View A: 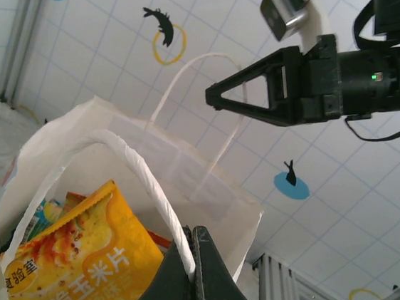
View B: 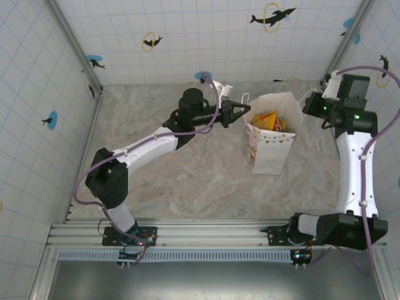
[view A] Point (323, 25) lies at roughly 0.233 m from the camera.
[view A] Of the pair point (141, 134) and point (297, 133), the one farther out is point (297, 133).
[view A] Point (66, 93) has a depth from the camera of 0.631 m.
